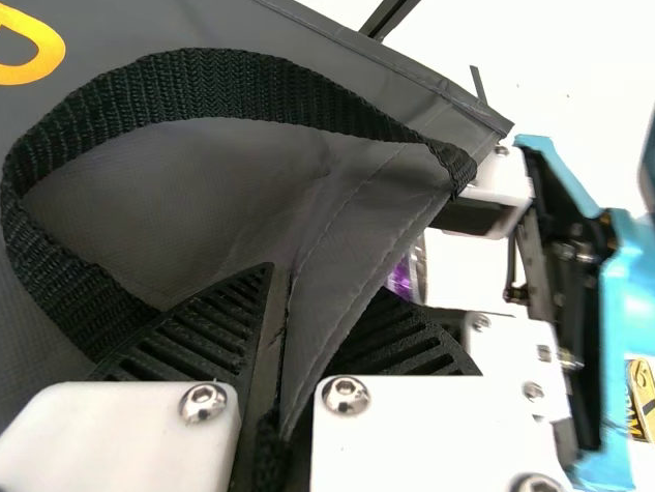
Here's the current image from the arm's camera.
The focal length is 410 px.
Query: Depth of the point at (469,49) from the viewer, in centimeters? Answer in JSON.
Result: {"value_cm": 51.2}
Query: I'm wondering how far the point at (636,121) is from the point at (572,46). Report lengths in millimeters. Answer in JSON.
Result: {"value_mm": 212}
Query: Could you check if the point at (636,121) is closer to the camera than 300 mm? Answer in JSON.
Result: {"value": false}
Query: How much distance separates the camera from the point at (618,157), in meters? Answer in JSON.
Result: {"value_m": 0.677}
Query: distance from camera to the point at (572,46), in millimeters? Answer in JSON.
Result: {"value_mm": 549}
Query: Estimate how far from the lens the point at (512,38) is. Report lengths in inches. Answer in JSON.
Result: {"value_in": 19.9}
